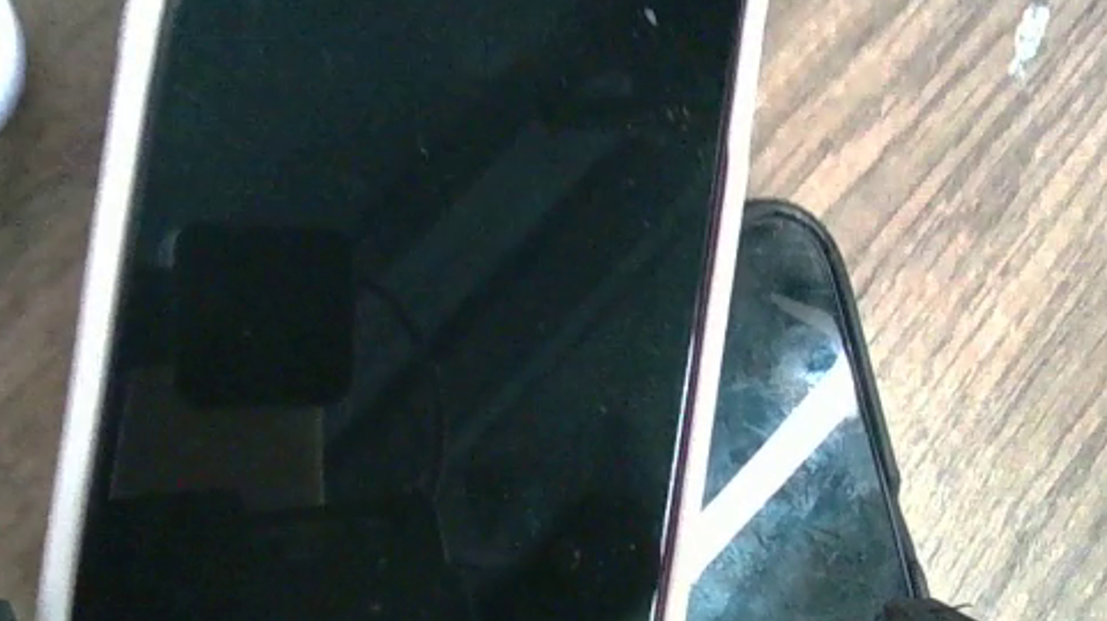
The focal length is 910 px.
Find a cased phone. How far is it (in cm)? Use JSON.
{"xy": [431, 233], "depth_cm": 10.4}
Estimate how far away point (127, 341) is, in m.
0.097
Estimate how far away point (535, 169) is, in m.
0.107
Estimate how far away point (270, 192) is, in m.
0.100
